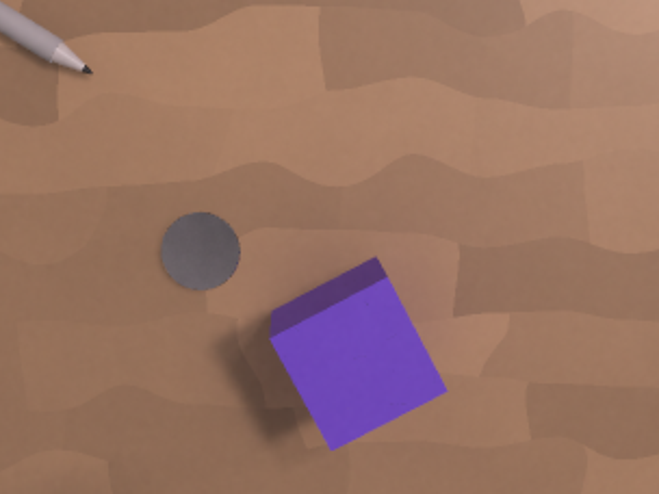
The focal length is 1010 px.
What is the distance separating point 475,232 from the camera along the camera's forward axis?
30.0 cm

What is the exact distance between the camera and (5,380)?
301 millimetres

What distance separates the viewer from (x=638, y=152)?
0.299m

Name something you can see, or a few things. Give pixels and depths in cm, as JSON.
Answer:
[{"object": "block", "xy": [354, 354], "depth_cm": 26.8}, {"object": "coin", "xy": [200, 250], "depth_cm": 29.6}]

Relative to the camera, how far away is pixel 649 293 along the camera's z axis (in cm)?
30.5

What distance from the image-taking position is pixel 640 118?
29.7 centimetres

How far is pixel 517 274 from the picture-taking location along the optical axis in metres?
0.303

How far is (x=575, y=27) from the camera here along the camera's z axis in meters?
0.293

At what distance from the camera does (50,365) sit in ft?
0.988
